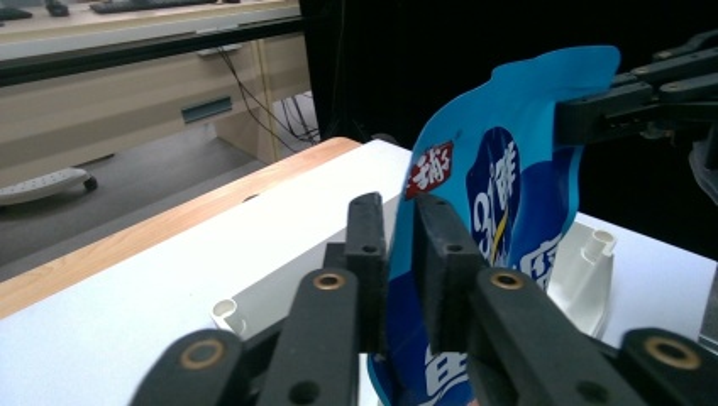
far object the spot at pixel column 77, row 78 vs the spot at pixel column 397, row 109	The spot at pixel column 397, row 109
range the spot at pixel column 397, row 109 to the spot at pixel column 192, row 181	101.0 centimetres
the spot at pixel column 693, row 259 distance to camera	39.7 centimetres
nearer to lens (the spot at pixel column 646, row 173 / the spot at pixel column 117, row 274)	The spot at pixel column 117, row 274
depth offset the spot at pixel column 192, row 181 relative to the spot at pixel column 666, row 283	135.9 centimetres
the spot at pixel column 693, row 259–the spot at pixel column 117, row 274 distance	63.1 centimetres
